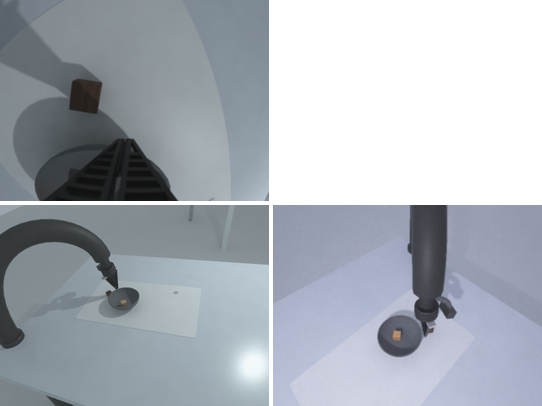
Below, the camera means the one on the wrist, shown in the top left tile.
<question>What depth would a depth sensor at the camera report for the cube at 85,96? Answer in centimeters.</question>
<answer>Close to 10.6 centimeters.</answer>
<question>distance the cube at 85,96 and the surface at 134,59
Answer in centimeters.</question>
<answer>About 5.5 centimeters apart.</answer>
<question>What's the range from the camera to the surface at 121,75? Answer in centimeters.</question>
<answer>I'd say 13.0 centimeters.</answer>
